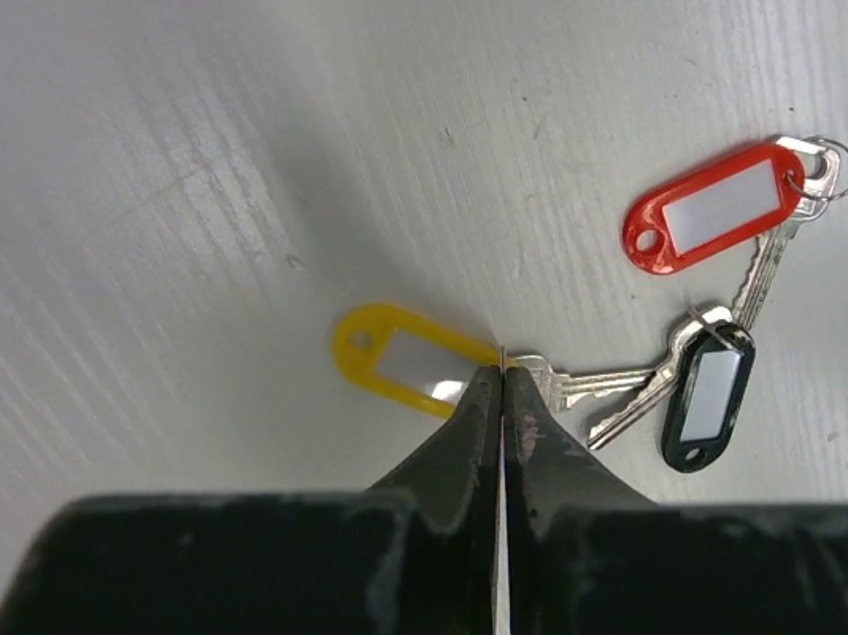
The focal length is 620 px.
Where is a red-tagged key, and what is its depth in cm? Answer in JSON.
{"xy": [740, 196], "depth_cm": 15.3}
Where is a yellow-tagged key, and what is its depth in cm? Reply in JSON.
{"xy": [394, 353], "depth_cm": 14.9}
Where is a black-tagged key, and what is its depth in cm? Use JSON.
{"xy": [718, 357], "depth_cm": 17.2}
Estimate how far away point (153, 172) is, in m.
0.122
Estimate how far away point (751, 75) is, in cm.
14.6
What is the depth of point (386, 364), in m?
0.150
